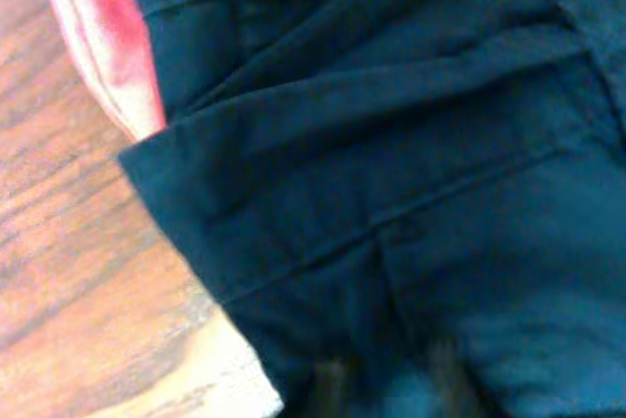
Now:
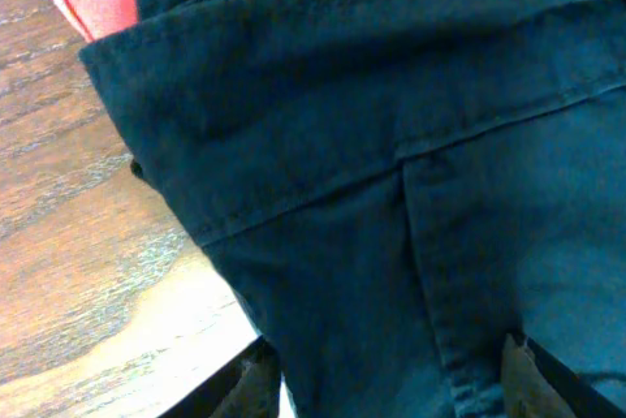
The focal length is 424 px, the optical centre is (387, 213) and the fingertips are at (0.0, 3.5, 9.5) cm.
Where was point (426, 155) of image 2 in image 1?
[397, 218]
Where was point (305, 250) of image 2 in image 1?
[303, 308]
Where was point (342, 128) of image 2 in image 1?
[326, 201]
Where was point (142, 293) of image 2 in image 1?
[191, 336]
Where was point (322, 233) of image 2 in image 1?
[315, 291]
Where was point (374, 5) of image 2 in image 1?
[340, 94]
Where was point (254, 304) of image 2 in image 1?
[264, 355]
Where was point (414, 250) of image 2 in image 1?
[395, 302]
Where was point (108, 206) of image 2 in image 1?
[159, 264]
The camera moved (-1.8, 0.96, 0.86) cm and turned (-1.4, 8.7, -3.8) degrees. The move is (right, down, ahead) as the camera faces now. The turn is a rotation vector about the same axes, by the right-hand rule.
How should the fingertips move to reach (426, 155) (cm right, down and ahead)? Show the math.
Match in image 1: (397, 218)
Lens distortion: small
Corrected for the turn = (397, 218) rotated by (1.4, -8.7, 3.8) degrees = (332, 206)
Shift in x = 332 - 426 = -94 px
Pixels from centre = 332 - 387 = -55 px
Depth = (focal length × move right - pixels from centre × move ahead) / shift = (424 × (-1.8) - (-55) × 0.86) / (-94) = (-763.2 - (-47.3)) / (-94) = -715.9 / (-94) = 7.6 cm
Right of the camera = (x - centre x) × depth / focal length = (426 - 387) × 7.6 / 424 = 0.7 cm
Down from the camera = (y - centre y) × depth / focal length = (155 - 213) × 7.6 / 424 = -1.0 cm
From the fingertips = (right, down, depth) - fingertips = (0.7, -1.0, 7.6) - (0.0, 3.5, 9.5) = (0.7, -4.5, -1.9) cm
Would the fingertips close on that exact spot? no
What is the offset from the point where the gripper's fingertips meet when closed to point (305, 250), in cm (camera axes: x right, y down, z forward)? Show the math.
Match in image 1: (303, 308)
Lens distortion: small
Corrected for the turn = (303, 308) rotated by (1.4, -8.7, 3.8) degrees = (228, 293)
Shift in x = 228 - 305 = -77 px
Pixels from centre = 228 - 387 = -159 px
Depth = (focal length × move right - pixels from centre × move ahead) / shift = (424 × (-1.8) - (-159) × 0.86) / (-77) = (-763.2 - (-136.74)) / (-77) = -626.46 / (-77) = 8.1 cm
Right of the camera = (x - centre x) × depth / focal length = (305 - 387) × 8.1 / 424 = -1.6 cm
Down from the camera = (y - centre y) × depth / focal length = (250 - 213) × 8.1 / 424 = 0.7 cm
From the fingertips = (right, down, depth) - fingertips = (-1.6, 0.7, 8.1) - (0.0, 3.5, 9.5) = (-1.6, -2.8, -1.4) cm
Would the fingertips close on that exact spot? no
